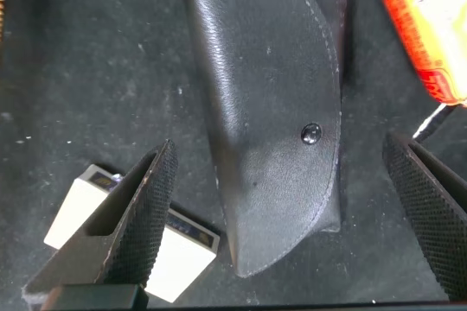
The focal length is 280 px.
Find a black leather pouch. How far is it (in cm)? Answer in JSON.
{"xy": [267, 130], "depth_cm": 11.8}
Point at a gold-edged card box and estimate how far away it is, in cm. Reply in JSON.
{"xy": [70, 216], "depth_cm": 17.2}
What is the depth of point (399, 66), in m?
0.139
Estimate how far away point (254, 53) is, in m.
0.103
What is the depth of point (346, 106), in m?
0.148
